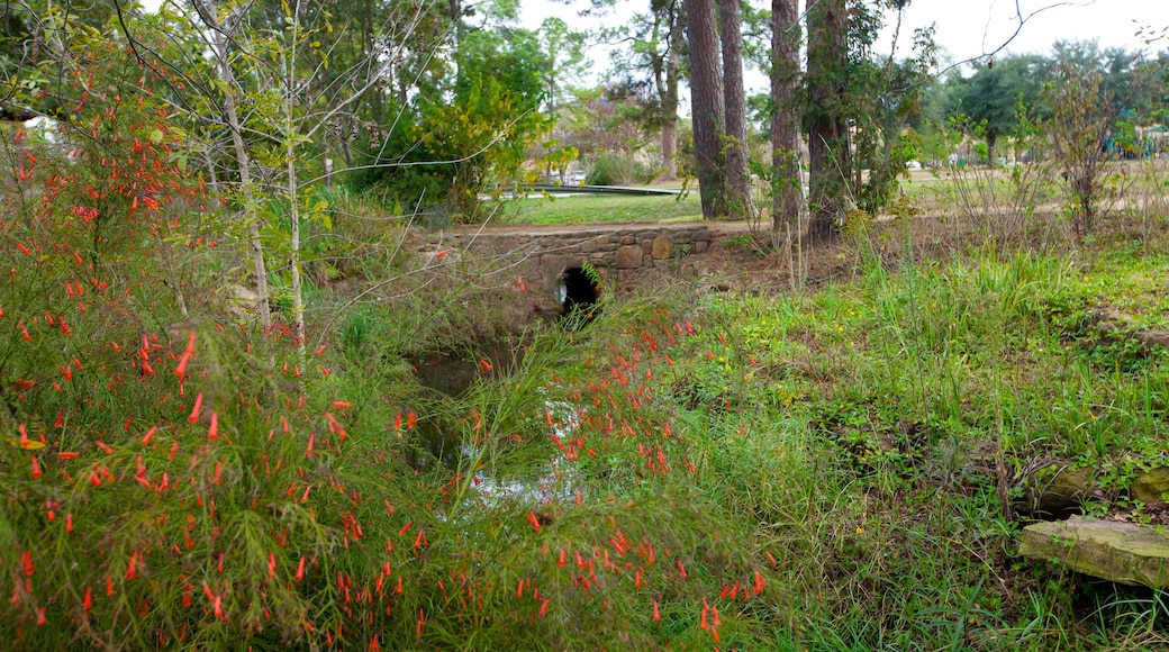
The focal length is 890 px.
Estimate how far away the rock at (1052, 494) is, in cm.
331.1
